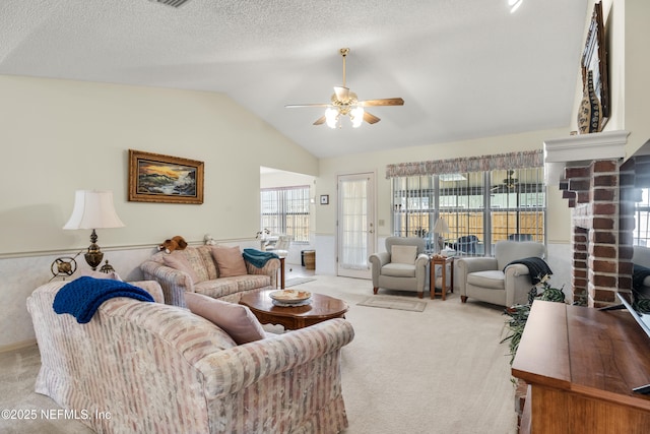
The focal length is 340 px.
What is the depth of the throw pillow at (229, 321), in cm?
155.0
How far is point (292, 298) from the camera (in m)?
3.033
